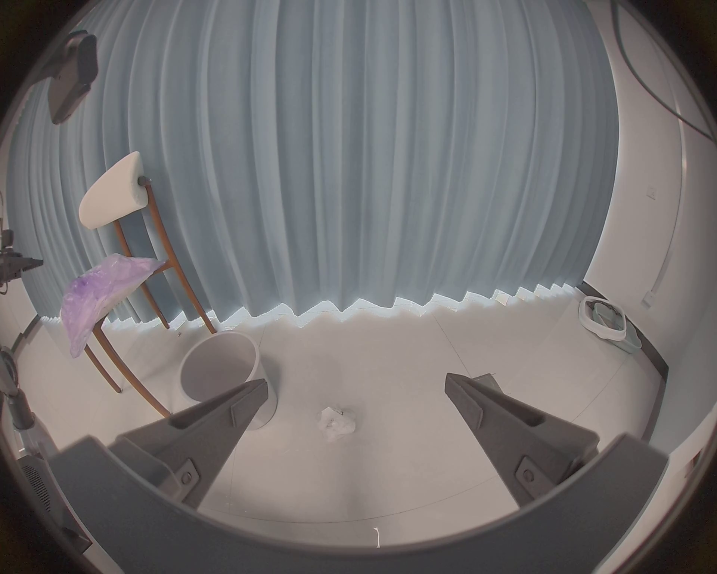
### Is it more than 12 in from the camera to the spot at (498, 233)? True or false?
true

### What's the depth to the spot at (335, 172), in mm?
540

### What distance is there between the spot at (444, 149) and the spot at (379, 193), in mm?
269

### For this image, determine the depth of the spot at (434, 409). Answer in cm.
49.3

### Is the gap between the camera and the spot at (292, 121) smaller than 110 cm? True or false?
true

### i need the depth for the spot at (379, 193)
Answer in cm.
62.0

